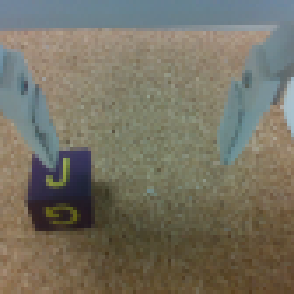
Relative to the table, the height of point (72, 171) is 1.3 in.
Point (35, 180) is 1.3 in above the table.
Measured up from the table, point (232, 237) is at 0.0 in.
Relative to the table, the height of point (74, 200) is 1.2 in.
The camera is 7.9 in above the table.
